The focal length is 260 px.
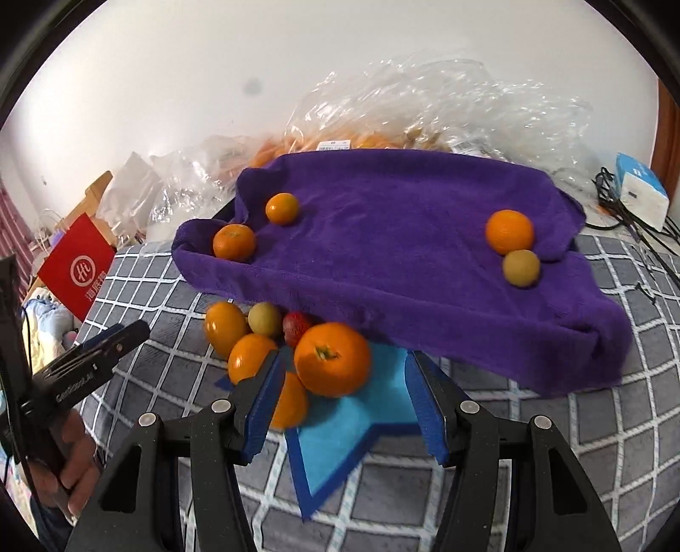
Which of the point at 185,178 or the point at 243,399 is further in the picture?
the point at 185,178

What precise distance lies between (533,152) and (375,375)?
0.36 m

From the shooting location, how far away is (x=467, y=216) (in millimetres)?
215

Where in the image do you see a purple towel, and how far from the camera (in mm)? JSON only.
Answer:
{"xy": [382, 254], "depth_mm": 203}

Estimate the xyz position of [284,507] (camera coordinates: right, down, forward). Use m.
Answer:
(-0.032, 0.116, 0.100)

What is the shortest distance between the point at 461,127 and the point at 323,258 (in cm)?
24.7

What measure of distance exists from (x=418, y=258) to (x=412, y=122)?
0.24 meters

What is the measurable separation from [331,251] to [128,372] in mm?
226

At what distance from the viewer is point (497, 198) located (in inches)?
8.81

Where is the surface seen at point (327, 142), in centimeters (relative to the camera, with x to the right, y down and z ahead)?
(-2.6, -20.4, 32.5)

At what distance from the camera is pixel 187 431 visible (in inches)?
2.38

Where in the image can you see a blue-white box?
(641, 191)

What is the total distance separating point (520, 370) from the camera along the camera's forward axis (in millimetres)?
117

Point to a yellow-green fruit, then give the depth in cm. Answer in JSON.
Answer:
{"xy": [521, 267], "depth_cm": 14.6}

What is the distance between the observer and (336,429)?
13.0 centimetres

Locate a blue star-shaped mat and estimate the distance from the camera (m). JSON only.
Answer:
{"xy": [340, 429], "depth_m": 0.130}

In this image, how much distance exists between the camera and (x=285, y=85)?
1.128 ft

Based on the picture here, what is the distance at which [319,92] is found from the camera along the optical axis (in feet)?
0.99

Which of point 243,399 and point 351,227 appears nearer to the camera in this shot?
point 243,399

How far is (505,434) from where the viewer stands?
0.06 m

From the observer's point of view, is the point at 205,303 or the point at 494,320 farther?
the point at 205,303
